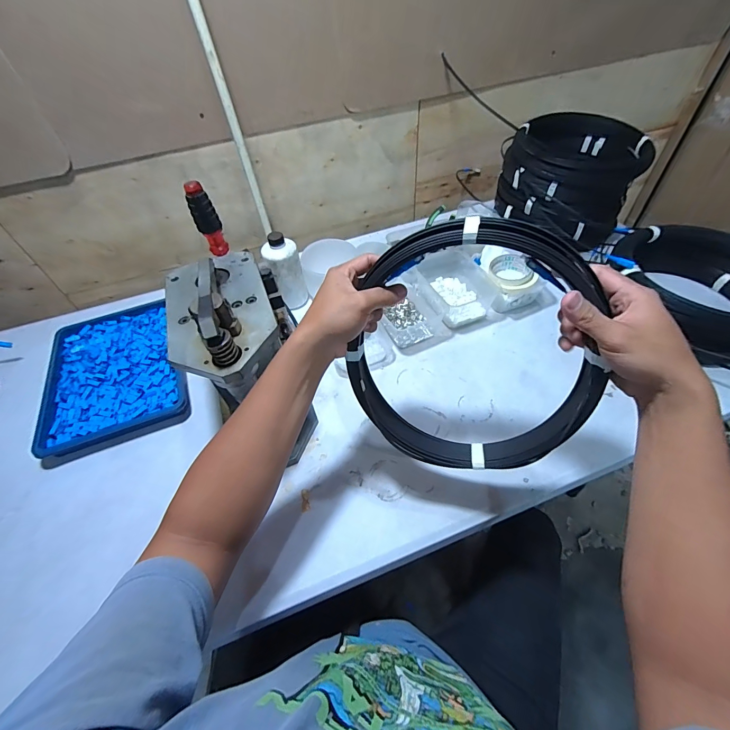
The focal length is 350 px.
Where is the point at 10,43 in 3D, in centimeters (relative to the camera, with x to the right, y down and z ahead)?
(-58.7, -53.3, 58.0)

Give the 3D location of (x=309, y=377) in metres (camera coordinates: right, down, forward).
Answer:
(-0.061, 0.014, 0.380)

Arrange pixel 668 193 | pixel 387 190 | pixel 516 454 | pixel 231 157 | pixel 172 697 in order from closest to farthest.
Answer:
pixel 172 697 → pixel 516 454 → pixel 231 157 → pixel 387 190 → pixel 668 193

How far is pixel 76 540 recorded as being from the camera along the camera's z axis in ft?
1.619

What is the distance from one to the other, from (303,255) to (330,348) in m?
0.452

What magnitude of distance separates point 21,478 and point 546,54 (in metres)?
1.434

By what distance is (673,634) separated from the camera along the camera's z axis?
26.8cm

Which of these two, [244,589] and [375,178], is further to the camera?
[375,178]

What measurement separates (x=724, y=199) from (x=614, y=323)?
4.441 feet

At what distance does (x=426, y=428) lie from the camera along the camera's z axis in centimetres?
57.9

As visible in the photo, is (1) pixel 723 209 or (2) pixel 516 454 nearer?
(2) pixel 516 454

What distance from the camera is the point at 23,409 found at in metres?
0.624

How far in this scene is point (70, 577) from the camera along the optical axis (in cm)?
47.2

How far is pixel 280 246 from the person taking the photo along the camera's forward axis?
685mm

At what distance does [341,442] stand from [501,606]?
35.7 cm

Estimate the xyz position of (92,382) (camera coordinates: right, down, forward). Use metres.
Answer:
(-0.513, 0.032, 0.658)

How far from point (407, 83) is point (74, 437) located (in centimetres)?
101.1

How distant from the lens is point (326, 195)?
954 millimetres

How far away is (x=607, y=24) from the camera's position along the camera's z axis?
89.7 cm

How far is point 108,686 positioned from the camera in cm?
21.3

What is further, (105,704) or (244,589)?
(244,589)

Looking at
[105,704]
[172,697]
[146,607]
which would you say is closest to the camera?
[105,704]

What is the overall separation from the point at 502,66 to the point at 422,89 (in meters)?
0.205
